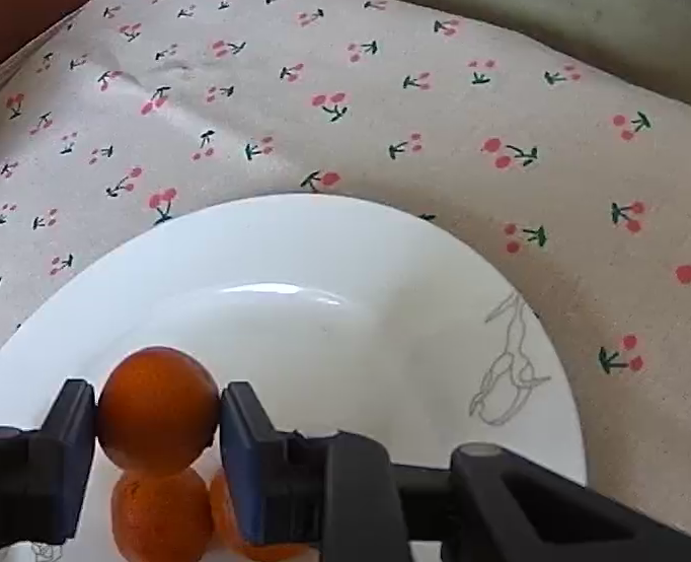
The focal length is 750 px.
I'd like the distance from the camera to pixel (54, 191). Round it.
0.32 metres

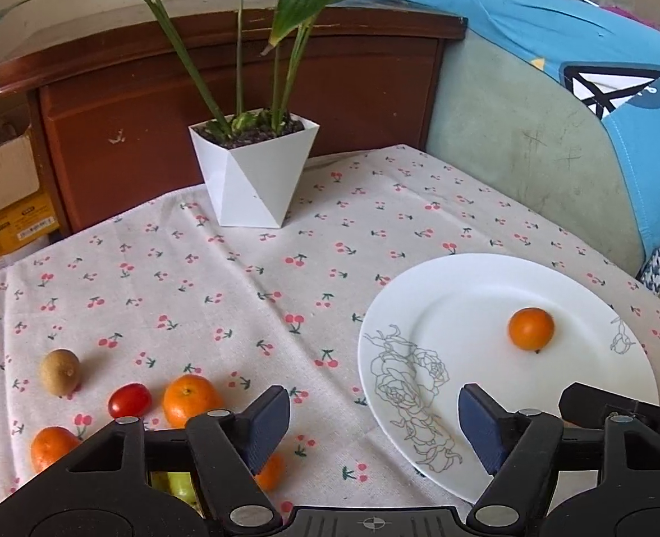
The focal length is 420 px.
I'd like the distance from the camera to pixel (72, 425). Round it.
0.20 metres

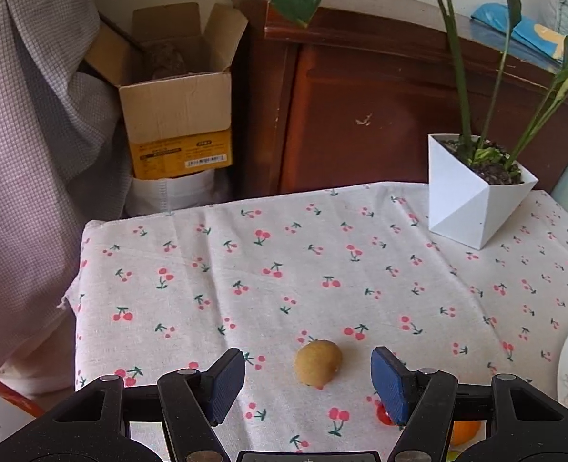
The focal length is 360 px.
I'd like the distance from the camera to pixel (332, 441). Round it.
0.17 metres

